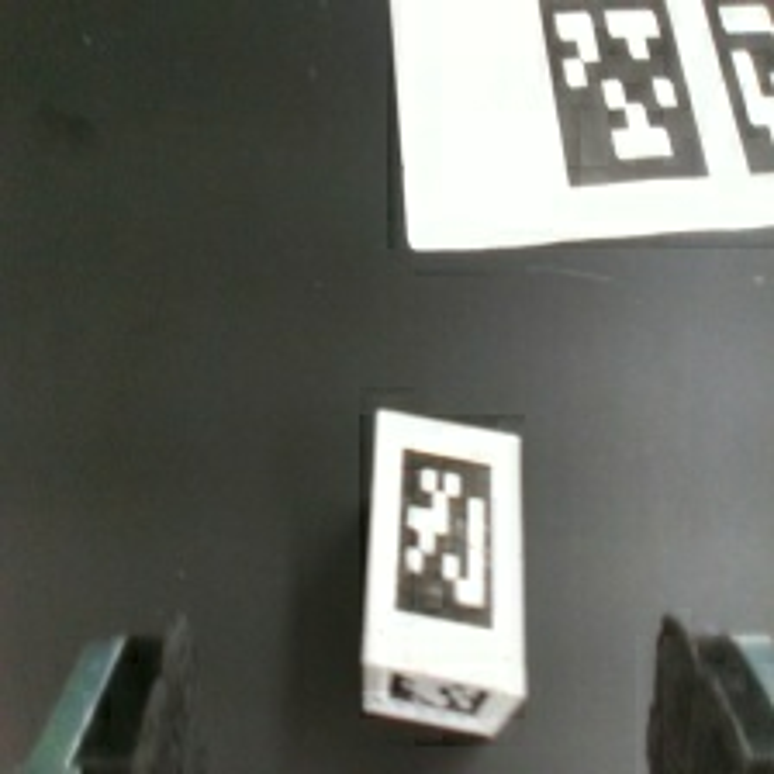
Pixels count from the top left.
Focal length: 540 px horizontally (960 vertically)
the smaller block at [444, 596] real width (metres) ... 0.03
